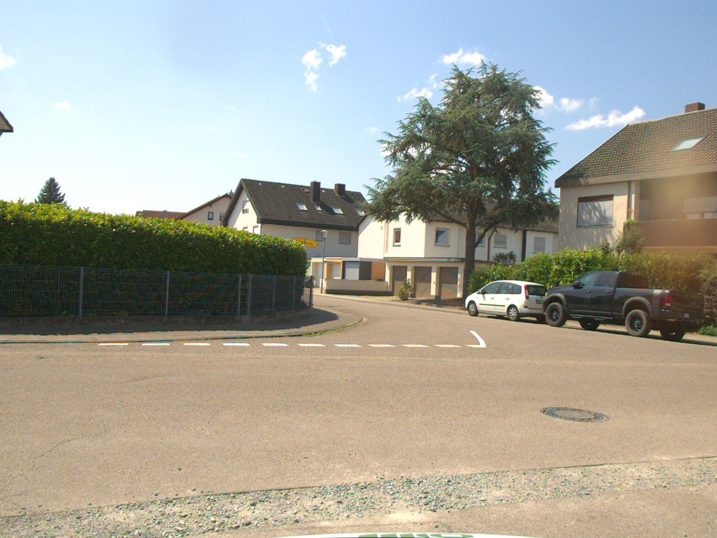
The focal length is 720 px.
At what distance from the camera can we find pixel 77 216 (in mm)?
16375

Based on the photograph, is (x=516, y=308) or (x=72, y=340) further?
(x=516, y=308)

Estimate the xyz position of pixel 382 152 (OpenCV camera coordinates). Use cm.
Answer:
(145, -672, 4361)

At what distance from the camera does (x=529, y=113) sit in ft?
132

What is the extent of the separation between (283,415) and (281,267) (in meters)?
15.7

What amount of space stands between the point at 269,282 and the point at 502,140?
1951 centimetres

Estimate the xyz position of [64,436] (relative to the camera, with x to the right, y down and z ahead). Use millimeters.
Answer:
(-2423, 1317, 6047)

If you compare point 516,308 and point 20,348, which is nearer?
point 20,348

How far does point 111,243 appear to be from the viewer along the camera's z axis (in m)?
17.0

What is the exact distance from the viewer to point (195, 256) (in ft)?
60.7

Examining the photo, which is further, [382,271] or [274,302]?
[382,271]

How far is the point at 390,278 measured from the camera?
53.4m

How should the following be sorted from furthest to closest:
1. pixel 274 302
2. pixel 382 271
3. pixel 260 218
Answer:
pixel 260 218
pixel 382 271
pixel 274 302

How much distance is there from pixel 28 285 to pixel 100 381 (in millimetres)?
8285

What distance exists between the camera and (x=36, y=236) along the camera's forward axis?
51.4 ft

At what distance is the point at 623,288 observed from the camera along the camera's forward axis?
23897 millimetres

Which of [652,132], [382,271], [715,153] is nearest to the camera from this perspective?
[715,153]

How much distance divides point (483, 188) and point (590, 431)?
30.8 metres

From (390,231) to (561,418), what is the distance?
5671cm

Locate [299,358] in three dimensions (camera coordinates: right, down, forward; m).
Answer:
(-0.96, 1.39, 11.80)

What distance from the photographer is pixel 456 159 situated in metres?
47.1

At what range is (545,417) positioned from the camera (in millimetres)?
7766

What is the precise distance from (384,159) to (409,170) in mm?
5303
